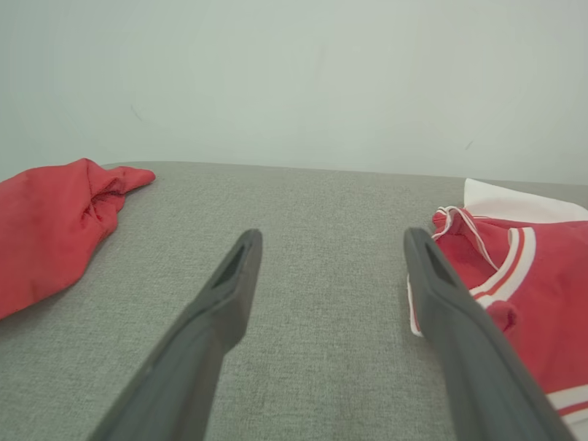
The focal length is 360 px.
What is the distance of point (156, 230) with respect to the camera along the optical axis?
0.34 m

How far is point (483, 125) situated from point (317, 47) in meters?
0.31

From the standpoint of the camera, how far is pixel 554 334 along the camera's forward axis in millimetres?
200

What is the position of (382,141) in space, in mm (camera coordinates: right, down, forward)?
(159, -142, 616)

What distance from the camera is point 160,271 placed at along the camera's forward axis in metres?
0.29

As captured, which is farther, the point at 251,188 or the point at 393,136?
the point at 393,136

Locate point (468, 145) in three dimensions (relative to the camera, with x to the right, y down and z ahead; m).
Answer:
(0.311, -0.134, 0.604)

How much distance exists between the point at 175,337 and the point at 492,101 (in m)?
0.65

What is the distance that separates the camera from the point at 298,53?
0.56 m

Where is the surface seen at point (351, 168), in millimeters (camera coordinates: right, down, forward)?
(108, -97, 648)

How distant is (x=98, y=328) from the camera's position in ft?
0.81

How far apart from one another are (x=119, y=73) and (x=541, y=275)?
0.66m

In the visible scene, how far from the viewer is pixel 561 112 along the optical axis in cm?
55.7

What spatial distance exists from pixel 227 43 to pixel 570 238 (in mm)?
537

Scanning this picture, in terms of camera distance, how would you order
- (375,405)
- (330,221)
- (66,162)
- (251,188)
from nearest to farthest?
(375,405) → (330,221) → (251,188) → (66,162)

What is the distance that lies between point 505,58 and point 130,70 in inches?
24.25

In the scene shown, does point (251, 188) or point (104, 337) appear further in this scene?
point (251, 188)

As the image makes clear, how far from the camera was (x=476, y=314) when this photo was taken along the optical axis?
0.07m

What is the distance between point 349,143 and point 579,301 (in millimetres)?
457

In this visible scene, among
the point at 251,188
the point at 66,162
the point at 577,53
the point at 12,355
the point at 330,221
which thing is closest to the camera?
the point at 12,355

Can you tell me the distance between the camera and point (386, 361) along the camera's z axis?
21.8 centimetres

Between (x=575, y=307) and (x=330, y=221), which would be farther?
(x=330, y=221)

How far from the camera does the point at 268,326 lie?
0.24 meters
